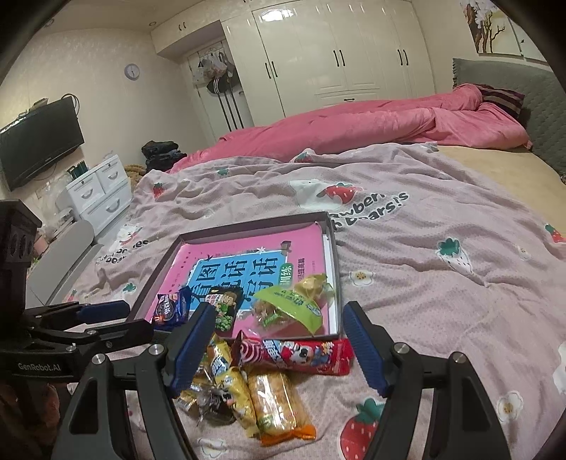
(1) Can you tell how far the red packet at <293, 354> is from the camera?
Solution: around 17.9 cm
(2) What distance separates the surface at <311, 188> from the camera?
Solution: around 44.1 cm
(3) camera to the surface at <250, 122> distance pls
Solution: around 292.4 cm
